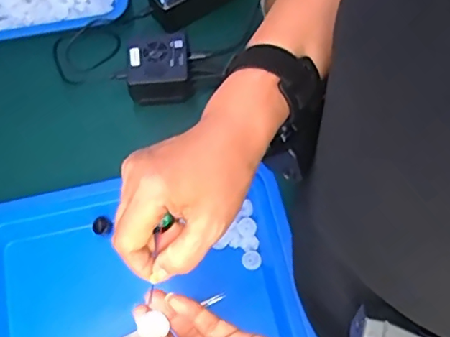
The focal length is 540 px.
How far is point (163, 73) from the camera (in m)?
0.652
